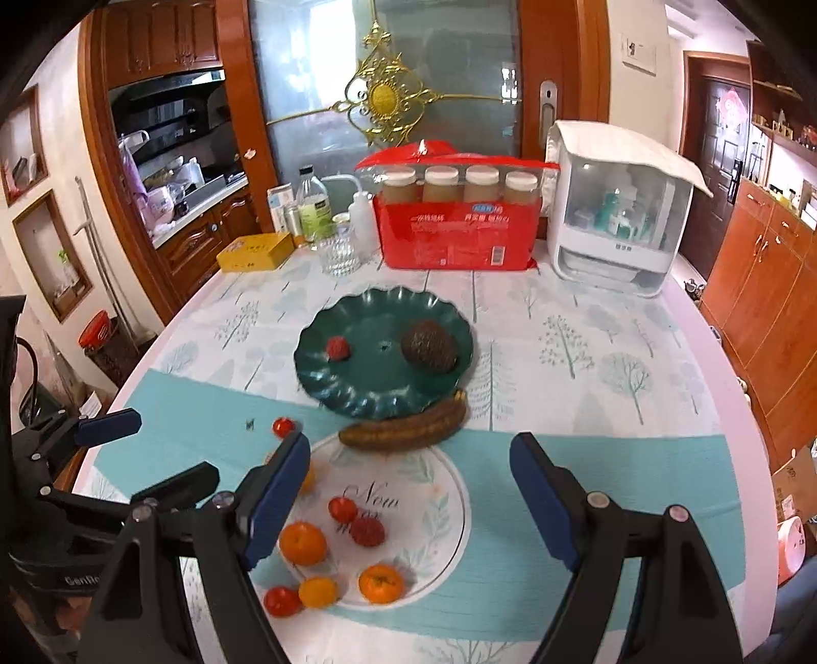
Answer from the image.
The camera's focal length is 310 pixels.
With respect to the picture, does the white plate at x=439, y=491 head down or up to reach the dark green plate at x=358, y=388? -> up
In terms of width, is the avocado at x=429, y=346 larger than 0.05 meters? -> yes
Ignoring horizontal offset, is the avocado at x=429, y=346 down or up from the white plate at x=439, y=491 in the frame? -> up
